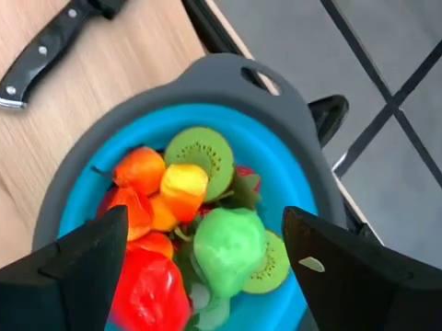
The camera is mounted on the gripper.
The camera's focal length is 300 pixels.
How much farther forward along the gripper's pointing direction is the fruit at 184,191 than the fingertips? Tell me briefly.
Around 2.5 in to go.
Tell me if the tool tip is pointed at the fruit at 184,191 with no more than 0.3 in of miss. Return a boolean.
false
